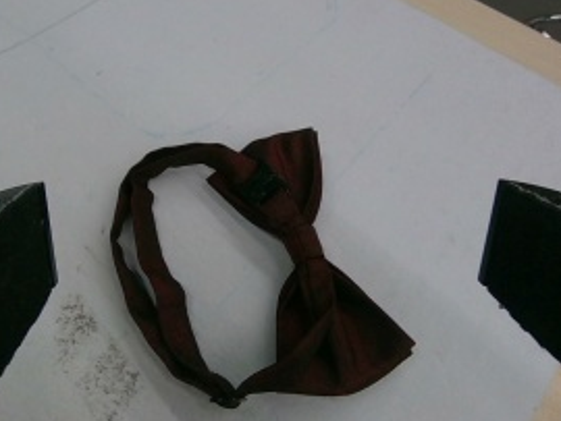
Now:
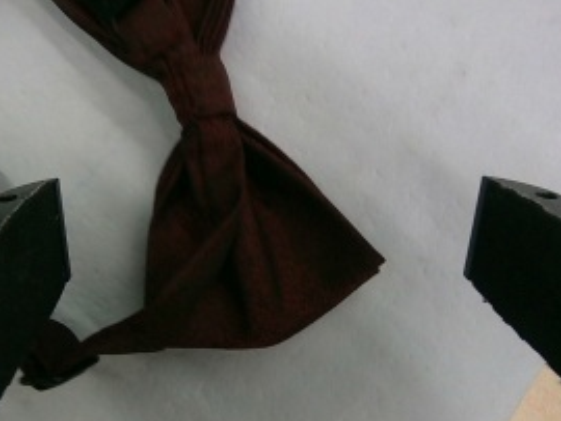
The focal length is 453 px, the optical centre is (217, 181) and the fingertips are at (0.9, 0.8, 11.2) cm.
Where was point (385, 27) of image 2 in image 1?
[403, 213]
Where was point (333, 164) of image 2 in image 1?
[379, 291]
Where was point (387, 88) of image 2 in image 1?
[407, 247]
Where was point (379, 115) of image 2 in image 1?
[404, 263]
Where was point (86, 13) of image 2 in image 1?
[240, 199]
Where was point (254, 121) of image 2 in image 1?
[334, 262]
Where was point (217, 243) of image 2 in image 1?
[319, 329]
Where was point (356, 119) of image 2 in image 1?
[390, 265]
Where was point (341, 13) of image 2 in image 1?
[377, 204]
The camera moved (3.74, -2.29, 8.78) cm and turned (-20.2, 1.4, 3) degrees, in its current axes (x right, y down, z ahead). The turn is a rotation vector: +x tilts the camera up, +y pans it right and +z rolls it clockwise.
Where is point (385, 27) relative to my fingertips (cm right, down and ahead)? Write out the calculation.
In image 1: (403, 213)
Lens distortion: small, but the shift is too small to rely on once the turn is undone
Estimated depth ~ 12.9 cm
Right of the camera = (x - centre x) * depth / focal length = (385 - 217) * 12.9 / 453 = 4.8 cm
Down from the camera = (y - centre y) * depth / focal length = (27 - 181) * 12.9 / 453 = -4.4 cm
From the fingertips = (right, down, depth) - fingertips = (4.8, -4.4, 12.9) - (0.9, 0.8, 11.2) = (3.9, -5.2, 1.7) cm
Is that point where the fingertips would close? no
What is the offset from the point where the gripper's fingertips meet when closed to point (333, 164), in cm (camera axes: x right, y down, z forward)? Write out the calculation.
In image 1: (379, 291)
Lens distortion: small
Without the rotation = (379, 291) rotated by (20.2, -1.4, -3) degrees = (365, 121)
Disparity in y = 121 - 164 = -43 px
Pixels from centre = 121 - 181 = -60 px
Depth = (focal length * move down - pixels from centre * move ahead) / disparity = (453 * (-2.29) - (-60) * 8.78) / (-43) = (-1037.37 - (-526.8)) / (-43) = -510.57 / (-43) = 11.9 cm
Right of the camera = (x - centre x) * depth / focal length = (333 - 217) * 11.9 / 453 = 3.0 cm
Down from the camera = (y - centre y) * depth / focal length = (164 - 181) * 11.9 / 453 = -0.4 cm
From the fingertips = (right, down, depth) - fingertips = (3.0, -0.4, 11.9) - (0.9, 0.8, 11.2) = (2.1, -1.2, 0.7) cm
Is that point where the fingertips would close? maybe
